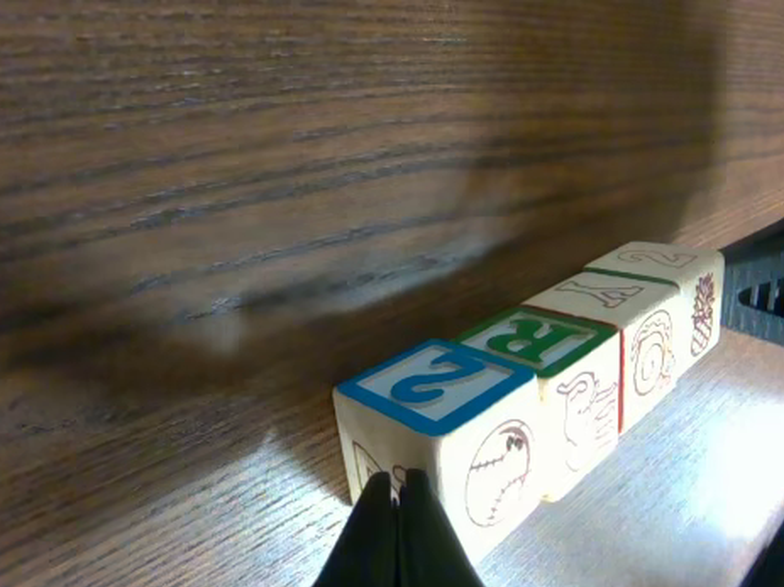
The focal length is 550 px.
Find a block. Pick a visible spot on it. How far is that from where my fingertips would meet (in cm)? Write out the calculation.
Where the fingertips would meet: at (397, 500), depth ≈ 9.5 cm
Block: at (564, 345), depth ≈ 12.0 cm
Ahead = object depth - fingertip depth = 12.0 - 9.5 = 2.5 cm
Right of the fingertips ≈ 3.6 cm
Down from the fingertips ≈ -2.5 cm
Straight-line distance = √(ahead² + right² + down²) = √(2.5² + 3.6² + (-2.5)²) = 5.0 cm
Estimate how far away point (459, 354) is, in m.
0.116
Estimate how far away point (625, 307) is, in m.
0.135
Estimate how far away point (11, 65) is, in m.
0.068
